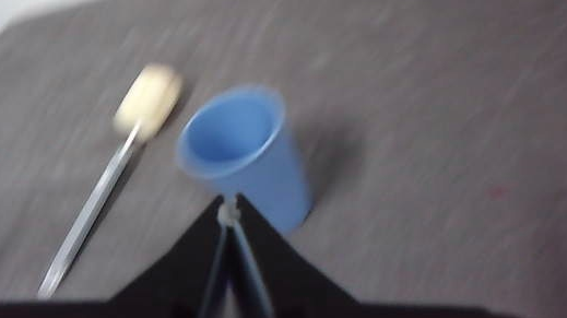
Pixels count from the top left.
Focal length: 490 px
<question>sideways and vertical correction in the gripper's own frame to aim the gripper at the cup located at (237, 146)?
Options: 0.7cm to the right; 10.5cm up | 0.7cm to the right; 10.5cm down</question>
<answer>0.7cm to the right; 10.5cm down</answer>
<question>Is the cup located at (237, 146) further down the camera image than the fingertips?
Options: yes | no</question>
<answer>no</answer>
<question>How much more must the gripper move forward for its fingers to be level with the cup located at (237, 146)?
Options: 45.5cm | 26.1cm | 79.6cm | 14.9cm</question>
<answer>26.1cm</answer>
